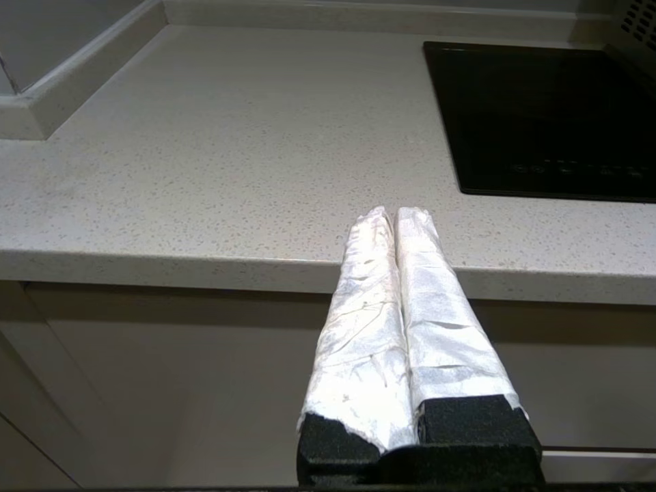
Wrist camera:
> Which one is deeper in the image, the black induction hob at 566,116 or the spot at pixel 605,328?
the black induction hob at 566,116
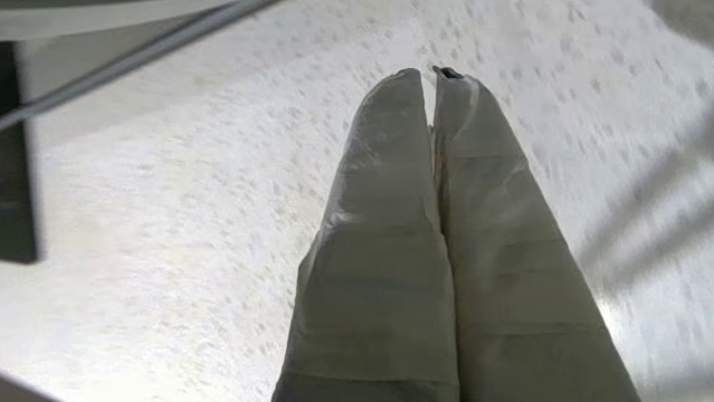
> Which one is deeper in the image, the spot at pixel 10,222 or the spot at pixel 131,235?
the spot at pixel 10,222
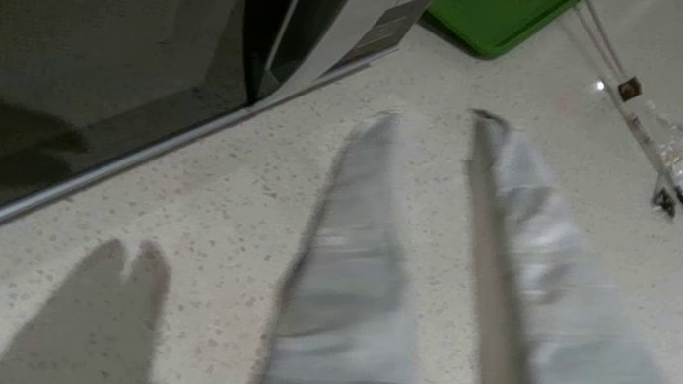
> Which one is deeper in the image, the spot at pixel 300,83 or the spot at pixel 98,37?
the spot at pixel 300,83
